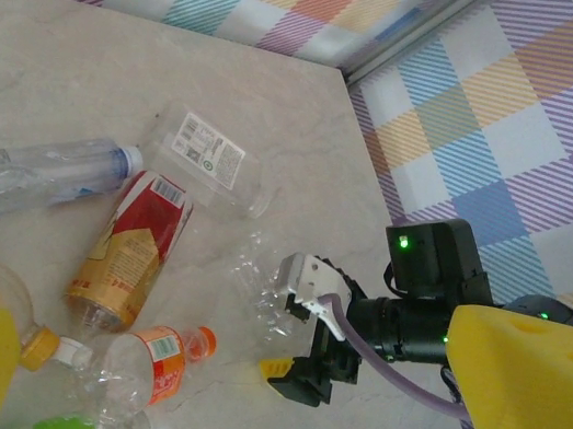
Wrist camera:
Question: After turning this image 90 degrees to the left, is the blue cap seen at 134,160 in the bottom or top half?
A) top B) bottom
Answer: B

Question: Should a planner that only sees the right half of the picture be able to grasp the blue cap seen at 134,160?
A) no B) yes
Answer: A

